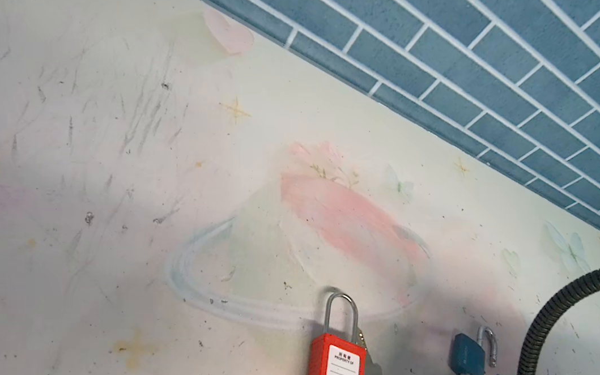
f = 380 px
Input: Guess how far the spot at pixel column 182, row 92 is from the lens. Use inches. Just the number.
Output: 13.9
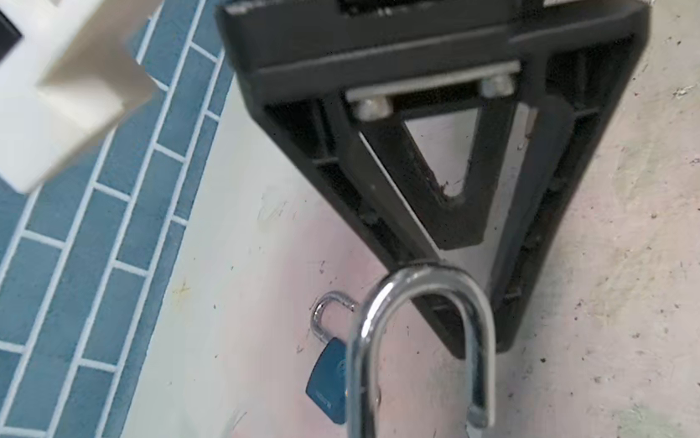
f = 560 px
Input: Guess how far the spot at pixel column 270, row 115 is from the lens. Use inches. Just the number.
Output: 3.9
